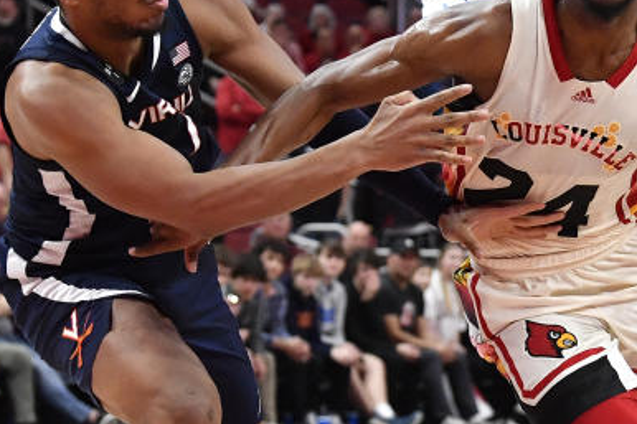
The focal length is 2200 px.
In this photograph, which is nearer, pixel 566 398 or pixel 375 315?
pixel 566 398

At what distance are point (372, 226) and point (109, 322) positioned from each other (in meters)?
13.8

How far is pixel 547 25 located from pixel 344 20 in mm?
15389

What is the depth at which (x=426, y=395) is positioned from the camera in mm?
16172

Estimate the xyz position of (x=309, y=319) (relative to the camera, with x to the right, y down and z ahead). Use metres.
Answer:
(-0.06, 0.75, 15.31)

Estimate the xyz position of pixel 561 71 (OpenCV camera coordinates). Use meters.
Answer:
(0.55, -0.32, 4.99)

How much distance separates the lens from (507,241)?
5.15 metres

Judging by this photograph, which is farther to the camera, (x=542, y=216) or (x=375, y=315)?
(x=375, y=315)

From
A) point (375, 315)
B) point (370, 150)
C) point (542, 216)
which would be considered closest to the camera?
point (370, 150)

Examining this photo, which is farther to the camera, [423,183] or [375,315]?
[375,315]

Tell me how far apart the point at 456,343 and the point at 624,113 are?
11.4 m

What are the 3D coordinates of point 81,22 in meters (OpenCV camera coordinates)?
(-0.50, -0.40, 4.76)

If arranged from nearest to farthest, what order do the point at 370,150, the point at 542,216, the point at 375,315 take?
1. the point at 370,150
2. the point at 542,216
3. the point at 375,315

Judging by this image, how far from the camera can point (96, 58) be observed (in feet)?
15.6

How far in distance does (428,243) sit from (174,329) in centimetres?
1371

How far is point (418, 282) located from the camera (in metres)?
16.6

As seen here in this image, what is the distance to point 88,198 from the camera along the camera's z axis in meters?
4.82

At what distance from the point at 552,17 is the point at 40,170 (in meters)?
1.21

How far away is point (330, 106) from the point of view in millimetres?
4958

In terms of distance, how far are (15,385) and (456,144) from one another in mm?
9577

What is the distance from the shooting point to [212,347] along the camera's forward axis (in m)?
4.92

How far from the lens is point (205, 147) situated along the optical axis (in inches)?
202

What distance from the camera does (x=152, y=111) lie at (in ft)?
15.9
